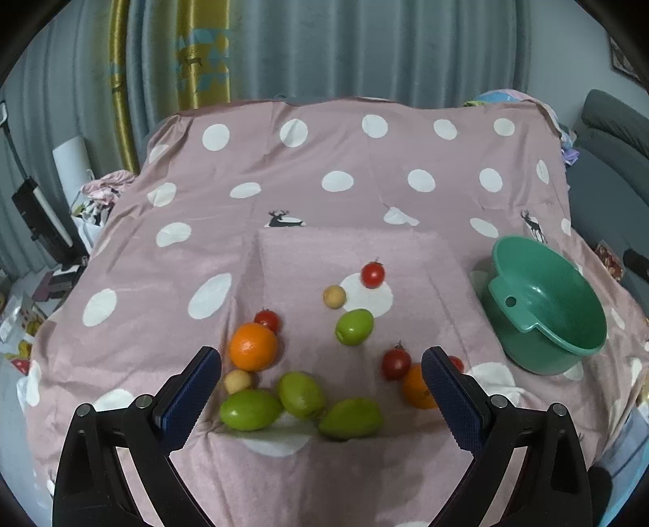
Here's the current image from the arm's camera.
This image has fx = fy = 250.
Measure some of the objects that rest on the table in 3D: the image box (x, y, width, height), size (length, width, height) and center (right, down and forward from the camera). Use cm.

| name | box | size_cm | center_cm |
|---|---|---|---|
| green mango | [220, 389, 63, 42] | [4.8, 3.0, 3.6] | [-5.8, 12.3, 17.2] |
| orange fruit | [229, 323, 49, 49] | [3.9, 3.9, 3.9] | [-6.4, 8.2, 21.5] |
| green mango | [335, 308, 39, 38] | [3.9, 2.7, 2.8] | [3.2, 6.8, 24.5] |
| small tan round fruit | [323, 285, 23, 24] | [2.3, 2.2, 1.8] | [1.1, 4.1, 28.1] |
| red cherry tomato | [361, 261, 24, 28] | [2.8, 2.3, 2.0] | [6.0, 1.6, 31.0] |

